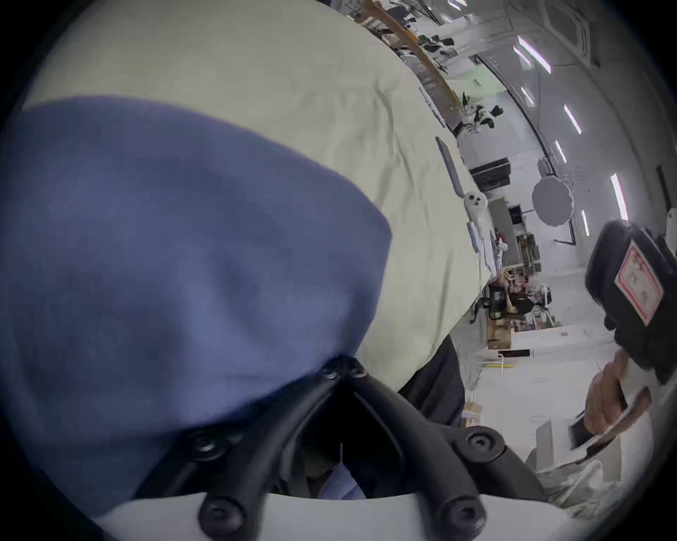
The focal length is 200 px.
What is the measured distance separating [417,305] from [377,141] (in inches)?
7.61

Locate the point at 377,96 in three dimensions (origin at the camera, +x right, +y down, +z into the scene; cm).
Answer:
(6.1, -27.6, 23.4)

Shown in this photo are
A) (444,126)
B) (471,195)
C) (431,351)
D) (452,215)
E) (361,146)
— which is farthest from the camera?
(444,126)

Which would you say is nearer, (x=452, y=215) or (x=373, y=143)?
(x=373, y=143)

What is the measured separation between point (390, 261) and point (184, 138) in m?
0.186

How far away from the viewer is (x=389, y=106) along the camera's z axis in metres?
0.251

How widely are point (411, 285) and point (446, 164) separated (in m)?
0.391

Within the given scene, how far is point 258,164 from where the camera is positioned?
0.328ft

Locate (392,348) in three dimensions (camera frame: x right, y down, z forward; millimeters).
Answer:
(52, 74, 181)

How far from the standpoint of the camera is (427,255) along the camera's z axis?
9.31 inches

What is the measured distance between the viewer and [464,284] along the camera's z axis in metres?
0.333

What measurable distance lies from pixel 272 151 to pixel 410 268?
0.562 ft

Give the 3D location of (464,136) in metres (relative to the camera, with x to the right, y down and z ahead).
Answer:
(2.722, -2.939, 3.159)

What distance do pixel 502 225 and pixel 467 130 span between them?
6.696ft

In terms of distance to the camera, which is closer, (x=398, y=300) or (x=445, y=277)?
(x=398, y=300)

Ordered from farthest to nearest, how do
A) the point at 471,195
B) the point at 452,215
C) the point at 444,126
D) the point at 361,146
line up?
the point at 444,126, the point at 471,195, the point at 452,215, the point at 361,146

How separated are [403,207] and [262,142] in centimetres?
16.1

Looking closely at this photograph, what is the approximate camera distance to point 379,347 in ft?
0.556

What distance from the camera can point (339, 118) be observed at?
16.1cm

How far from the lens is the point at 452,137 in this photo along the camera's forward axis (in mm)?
679

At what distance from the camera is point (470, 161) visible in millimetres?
3468

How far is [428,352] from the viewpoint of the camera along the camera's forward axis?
222mm

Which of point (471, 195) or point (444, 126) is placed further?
point (444, 126)
